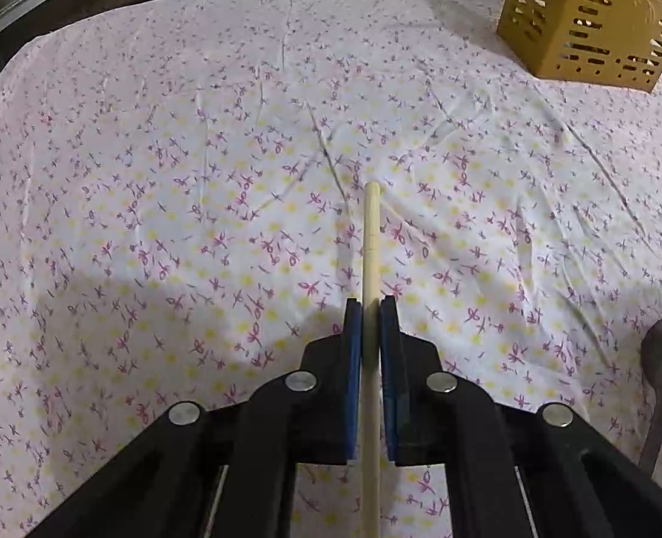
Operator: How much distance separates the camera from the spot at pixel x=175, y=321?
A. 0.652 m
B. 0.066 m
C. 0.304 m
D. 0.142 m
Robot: D.
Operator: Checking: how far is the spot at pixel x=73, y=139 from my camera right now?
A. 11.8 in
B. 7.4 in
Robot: B.
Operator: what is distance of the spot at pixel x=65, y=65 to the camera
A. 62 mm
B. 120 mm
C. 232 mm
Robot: C.
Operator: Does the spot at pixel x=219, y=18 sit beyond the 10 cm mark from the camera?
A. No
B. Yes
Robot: B.
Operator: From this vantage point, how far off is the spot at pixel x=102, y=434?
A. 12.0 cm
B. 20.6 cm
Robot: A.
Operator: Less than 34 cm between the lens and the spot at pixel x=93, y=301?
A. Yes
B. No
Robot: A.
